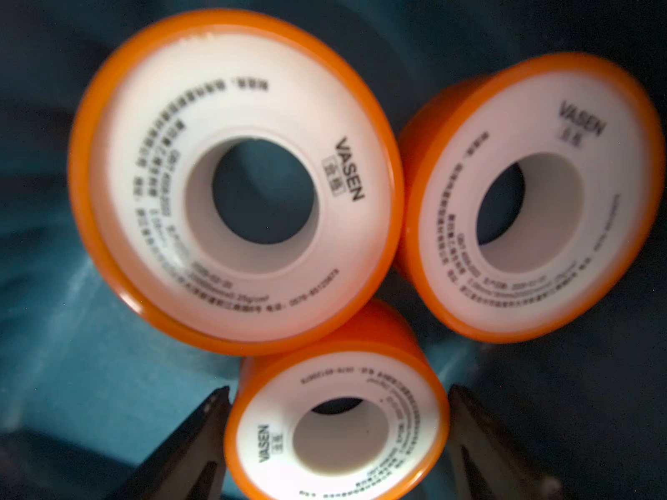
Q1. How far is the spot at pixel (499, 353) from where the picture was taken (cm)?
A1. approximately 10.9 cm

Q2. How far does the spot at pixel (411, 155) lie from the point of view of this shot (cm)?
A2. approximately 7.0 cm

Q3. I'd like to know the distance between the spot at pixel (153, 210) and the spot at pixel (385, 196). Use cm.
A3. approximately 5.2 cm

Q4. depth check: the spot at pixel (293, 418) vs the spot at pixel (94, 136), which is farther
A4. the spot at pixel (293, 418)

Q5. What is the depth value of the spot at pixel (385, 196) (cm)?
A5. approximately 6.5 cm

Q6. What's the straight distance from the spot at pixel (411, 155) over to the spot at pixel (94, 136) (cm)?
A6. approximately 6.8 cm

